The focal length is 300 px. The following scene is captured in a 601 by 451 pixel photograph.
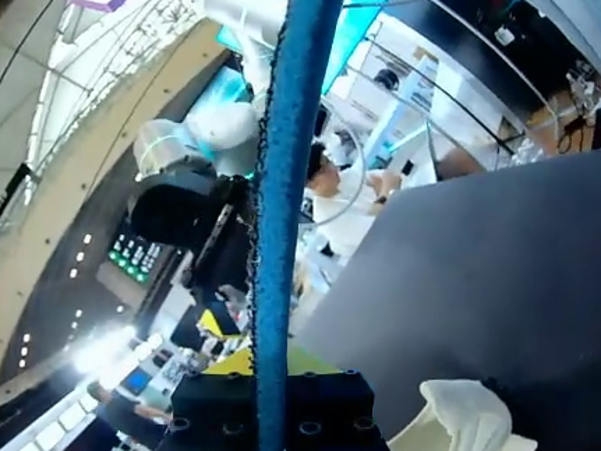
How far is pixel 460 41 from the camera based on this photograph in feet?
4.393

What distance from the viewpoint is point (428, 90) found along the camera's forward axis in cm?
242.3

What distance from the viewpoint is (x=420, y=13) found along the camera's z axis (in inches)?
51.36

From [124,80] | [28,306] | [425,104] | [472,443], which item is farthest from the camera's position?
[124,80]

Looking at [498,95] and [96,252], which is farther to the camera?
[96,252]

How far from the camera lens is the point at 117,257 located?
6303 mm

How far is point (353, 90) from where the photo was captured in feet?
13.953

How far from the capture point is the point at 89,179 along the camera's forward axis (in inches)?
188.59

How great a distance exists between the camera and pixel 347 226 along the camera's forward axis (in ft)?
4.668

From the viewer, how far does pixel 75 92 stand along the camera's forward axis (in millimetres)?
4331

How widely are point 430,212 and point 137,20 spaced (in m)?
6.551

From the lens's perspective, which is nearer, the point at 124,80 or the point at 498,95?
the point at 498,95

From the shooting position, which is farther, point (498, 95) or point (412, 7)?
point (498, 95)

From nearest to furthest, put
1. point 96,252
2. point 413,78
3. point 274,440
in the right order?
point 274,440
point 413,78
point 96,252

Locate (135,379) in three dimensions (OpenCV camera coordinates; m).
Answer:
(-3.476, 3.331, 5.013)

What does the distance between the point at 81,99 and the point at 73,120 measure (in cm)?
48.0

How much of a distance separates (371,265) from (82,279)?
6.975 metres

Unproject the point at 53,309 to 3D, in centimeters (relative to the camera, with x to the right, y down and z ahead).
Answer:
(-531.0, 182.7, 455.3)

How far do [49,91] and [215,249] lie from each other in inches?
259.50

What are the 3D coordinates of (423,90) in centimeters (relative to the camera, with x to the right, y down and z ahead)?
(120.9, -129.8, 247.0)

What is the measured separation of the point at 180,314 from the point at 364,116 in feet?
19.862

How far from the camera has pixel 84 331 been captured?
5368 millimetres

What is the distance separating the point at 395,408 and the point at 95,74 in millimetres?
6859
